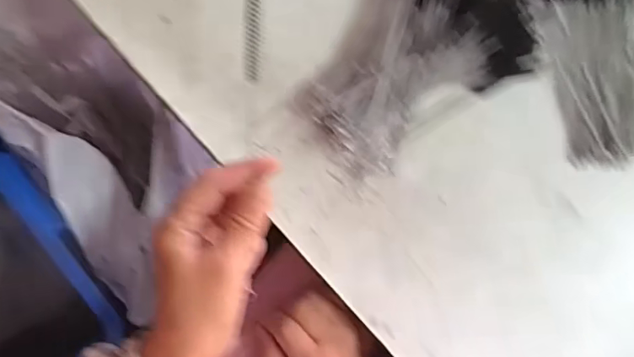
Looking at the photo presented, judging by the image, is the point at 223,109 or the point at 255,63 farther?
the point at 223,109

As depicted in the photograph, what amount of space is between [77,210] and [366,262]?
0.362 meters

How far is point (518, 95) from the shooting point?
0.478m

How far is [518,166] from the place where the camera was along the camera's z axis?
479 millimetres

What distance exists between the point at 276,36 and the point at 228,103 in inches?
2.92

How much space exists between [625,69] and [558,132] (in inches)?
3.00

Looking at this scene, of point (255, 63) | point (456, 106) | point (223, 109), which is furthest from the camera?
point (456, 106)

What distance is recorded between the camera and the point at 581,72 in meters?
0.489

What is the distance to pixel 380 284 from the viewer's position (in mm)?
430

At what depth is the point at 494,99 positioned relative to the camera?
0.473m

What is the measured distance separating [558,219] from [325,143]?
212mm

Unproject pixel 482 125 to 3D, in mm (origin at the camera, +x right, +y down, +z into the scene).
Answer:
(140, -46, 470)

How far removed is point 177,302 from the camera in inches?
10.97

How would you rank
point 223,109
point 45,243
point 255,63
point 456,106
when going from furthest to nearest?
point 45,243, point 456,106, point 223,109, point 255,63

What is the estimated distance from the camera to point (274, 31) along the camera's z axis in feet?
1.446

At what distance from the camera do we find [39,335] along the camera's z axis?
26.21 inches

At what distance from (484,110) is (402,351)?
0.215 meters

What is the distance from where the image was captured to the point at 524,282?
1.491 ft

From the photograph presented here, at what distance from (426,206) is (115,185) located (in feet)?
1.243

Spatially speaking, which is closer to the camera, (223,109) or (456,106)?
(223,109)

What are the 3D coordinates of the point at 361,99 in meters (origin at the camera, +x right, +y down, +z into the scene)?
(0.033, -0.062, 0.413)

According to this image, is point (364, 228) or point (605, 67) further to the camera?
point (605, 67)

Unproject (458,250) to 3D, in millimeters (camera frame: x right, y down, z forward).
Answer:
(114, 59, 446)
